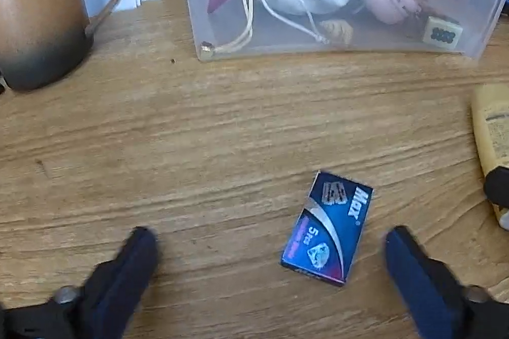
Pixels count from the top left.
Which is further off, the brown mug at <38, 29> or the blue box at <321, 248>?
=> The brown mug
To pick up the blue box at <321, 248>, how wide is it across? A rough figure will do.
=> Approx. 27 mm
The blue box at <321, 248> from the bottle at <507, 136>, distance? A rough figure will do.
=> Approx. 130 mm
